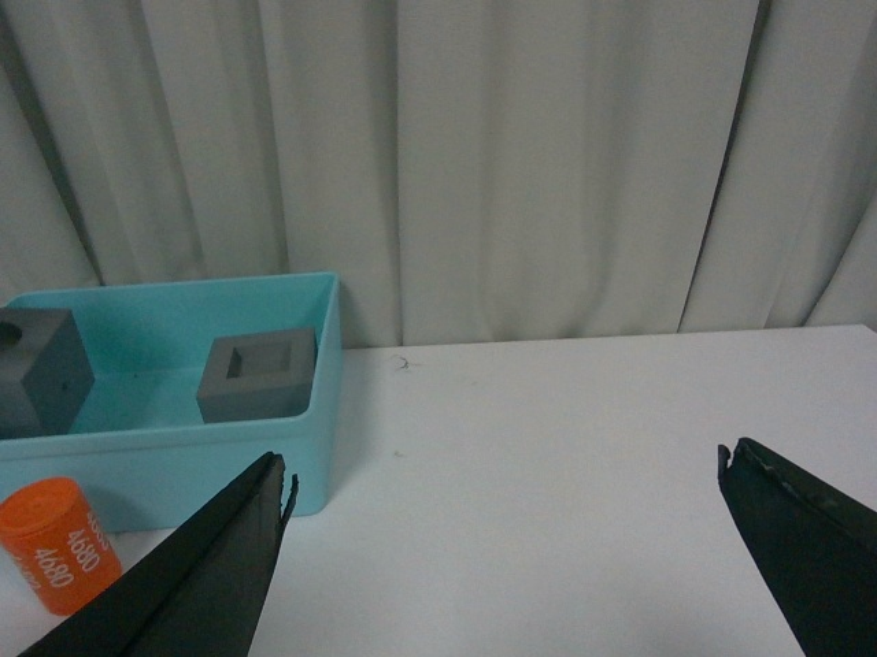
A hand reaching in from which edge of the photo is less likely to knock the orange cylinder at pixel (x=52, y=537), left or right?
right
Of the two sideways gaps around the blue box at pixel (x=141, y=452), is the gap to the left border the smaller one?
yes
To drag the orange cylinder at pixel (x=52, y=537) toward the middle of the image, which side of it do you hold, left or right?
right
